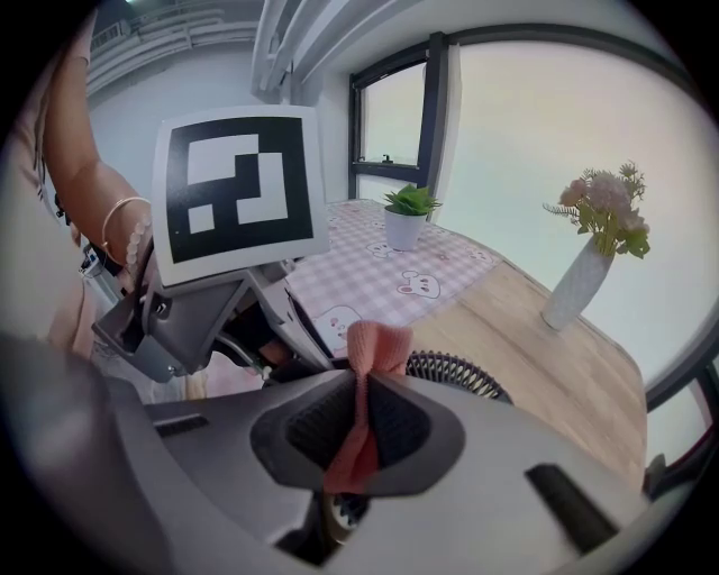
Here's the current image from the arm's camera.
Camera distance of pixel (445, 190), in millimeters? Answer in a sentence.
The distance between the lens and pixel (445, 190) is 909 mm.

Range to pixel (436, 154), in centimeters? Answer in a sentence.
The distance between the lens and pixel (436, 154) is 77.6 cm.

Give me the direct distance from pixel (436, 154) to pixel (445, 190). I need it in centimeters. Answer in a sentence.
The straight-line distance between pixel (436, 154) and pixel (445, 190) is 22.5 cm.

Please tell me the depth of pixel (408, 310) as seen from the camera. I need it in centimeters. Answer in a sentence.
In camera coordinates, pixel (408, 310) has a depth of 27.6 cm.

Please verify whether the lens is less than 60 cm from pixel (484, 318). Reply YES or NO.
YES

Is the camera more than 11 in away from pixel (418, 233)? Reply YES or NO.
YES

